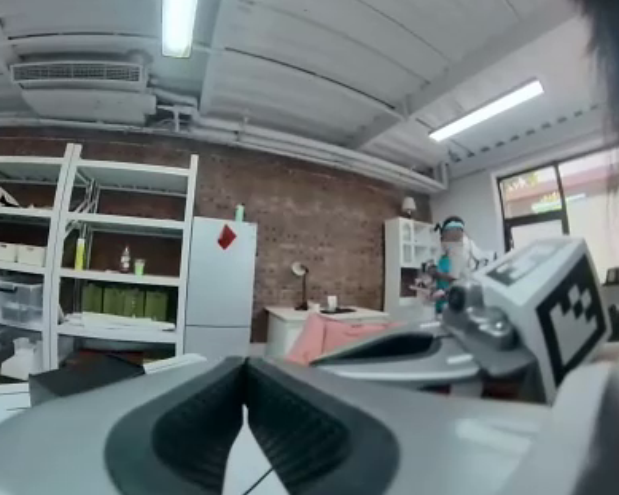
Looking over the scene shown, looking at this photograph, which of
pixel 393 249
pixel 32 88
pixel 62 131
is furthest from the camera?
pixel 393 249

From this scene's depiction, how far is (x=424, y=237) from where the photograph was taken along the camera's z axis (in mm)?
3733

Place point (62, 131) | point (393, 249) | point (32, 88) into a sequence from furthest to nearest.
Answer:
1. point (393, 249)
2. point (62, 131)
3. point (32, 88)

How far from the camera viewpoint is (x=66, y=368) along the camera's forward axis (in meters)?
0.336

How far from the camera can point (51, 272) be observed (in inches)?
41.44

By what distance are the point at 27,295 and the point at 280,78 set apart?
2.835 metres

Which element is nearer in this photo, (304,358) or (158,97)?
(304,358)

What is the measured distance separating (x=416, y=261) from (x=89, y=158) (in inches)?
170.88

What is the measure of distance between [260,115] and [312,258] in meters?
1.828

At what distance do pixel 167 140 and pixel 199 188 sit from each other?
0.667 m

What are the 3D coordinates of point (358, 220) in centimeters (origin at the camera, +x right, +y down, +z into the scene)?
(68.6, -36.9, 341.5)

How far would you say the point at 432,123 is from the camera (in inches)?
113.65

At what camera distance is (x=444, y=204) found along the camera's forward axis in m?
4.229

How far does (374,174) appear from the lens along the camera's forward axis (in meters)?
3.436

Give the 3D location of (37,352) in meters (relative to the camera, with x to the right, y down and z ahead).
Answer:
(-1.936, 0.850, 0.966)

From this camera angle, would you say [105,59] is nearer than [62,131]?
Yes

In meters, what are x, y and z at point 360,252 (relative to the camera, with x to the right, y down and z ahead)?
(0.695, 0.066, 3.382)

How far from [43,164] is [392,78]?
3237mm

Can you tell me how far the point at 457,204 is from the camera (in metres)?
4.054

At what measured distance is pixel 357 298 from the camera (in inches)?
129.63

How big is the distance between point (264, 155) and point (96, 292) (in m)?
2.339

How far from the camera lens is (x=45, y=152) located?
1425 mm

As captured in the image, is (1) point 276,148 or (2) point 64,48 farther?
(1) point 276,148
